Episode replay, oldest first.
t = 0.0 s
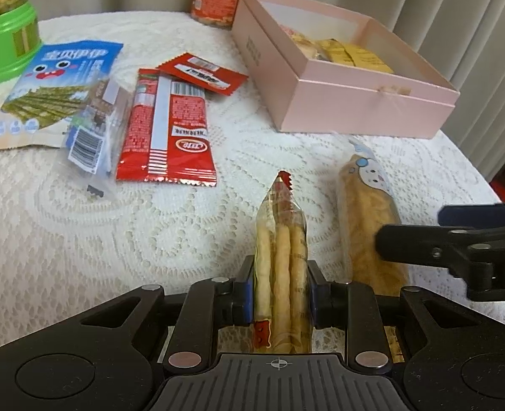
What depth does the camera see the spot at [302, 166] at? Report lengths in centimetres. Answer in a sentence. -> It's 23.4 centimeters away.
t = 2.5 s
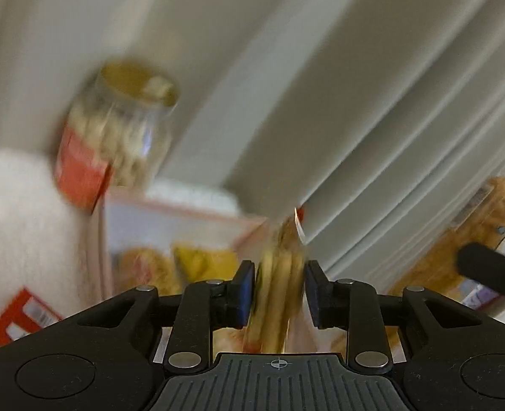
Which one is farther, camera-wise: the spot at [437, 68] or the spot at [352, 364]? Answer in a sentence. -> The spot at [437, 68] is the more distant one.
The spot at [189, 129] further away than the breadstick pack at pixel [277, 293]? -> yep
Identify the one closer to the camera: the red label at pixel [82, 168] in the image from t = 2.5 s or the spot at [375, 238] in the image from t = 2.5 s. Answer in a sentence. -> The closer one is the red label at pixel [82, 168] in the image from t = 2.5 s.
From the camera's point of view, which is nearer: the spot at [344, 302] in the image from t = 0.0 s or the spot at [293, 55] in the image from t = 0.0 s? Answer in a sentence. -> The spot at [344, 302] in the image from t = 0.0 s is closer.
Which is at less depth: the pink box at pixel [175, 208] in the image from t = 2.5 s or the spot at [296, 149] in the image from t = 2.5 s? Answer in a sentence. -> The pink box at pixel [175, 208] in the image from t = 2.5 s is in front.
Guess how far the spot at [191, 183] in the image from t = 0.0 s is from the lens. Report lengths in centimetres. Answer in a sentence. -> It's 19.5 centimeters away.
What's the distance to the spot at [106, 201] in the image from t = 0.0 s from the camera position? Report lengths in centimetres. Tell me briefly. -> Close to 17.6 centimeters.
